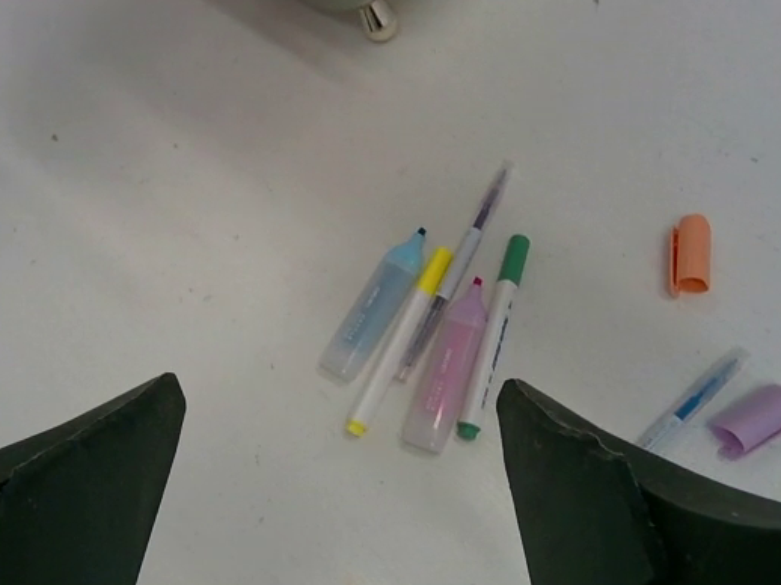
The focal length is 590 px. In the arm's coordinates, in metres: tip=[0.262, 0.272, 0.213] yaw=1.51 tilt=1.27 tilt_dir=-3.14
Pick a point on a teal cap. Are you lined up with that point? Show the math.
Teal cap: pixel (516, 257)
Spot straight below the gripper: (419, 482)
Offset right in the image ≈ 0.062 m
Offset up in the image ≈ 0.127 m
Image right, in the arm's axes = (cos(yaw), sin(yaw)) = (cos(1.51), sin(1.51)) = (0.061, 0.998)
Image up, in the arm's axes = (-sin(yaw), cos(yaw)) = (-0.998, 0.061)
Move = offset right × image right + offset up × image up = 0.062 × (0.061, 0.998) + 0.127 × (-0.998, 0.061) = (-0.123, 0.070) m
New position = tip + move = (0.262, 0.272) + (-0.123, 0.070) = (0.139, 0.342) m
Distance to move = √((-0.123)² + 0.070²) = 0.142 m
Lined up (within 0.02 m)? 0.142 ≥ 0.02, so no
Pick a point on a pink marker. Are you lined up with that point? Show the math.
Pink marker: pixel (439, 400)
Spot straight below the gripper: (419, 482)
Offset right in the image ≈ 0.013 m
Offset up in the image ≈ 0.043 m
Image right, in the arm's axes = (cos(yaw), sin(yaw)) = (cos(1.51), sin(1.51)) = (0.061, 0.998)
Image up, in the arm's axes = (-sin(yaw), cos(yaw)) = (-0.998, 0.061)
Move = offset right × image right + offset up × image up = 0.013 × (0.061, 0.998) + 0.043 × (-0.998, 0.061) = (-0.042, 0.016) m
New position = tip + move = (0.262, 0.272) + (-0.042, 0.016) = (0.220, 0.288) m
Distance to move = √((-0.042)² + 0.016²) = 0.045 m
Lined up (within 0.02 m)? 0.045 ≥ 0.02, so no
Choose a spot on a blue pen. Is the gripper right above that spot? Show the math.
Blue pen: pixel (730, 364)
Spot straight below the gripper: (419, 482)
Offset right in the image ≈ 0.168 m
Offset up in the image ≈ 0.058 m
Image right, in the arm's axes = (cos(yaw), sin(yaw)) = (cos(1.51), sin(1.51)) = (0.061, 0.998)
Image up, in the arm's axes = (-sin(yaw), cos(yaw)) = (-0.998, 0.061)
Move = offset right × image right + offset up × image up = 0.168 × (0.061, 0.998) + 0.058 × (-0.998, 0.061) = (-0.048, 0.171) m
New position = tip + move = (0.262, 0.272) + (-0.048, 0.171) = (0.214, 0.443) m
Distance to move = √((-0.048)² + 0.171²) = 0.178 m
Lined up (within 0.02 m)? 0.178 ≥ 0.02, so no
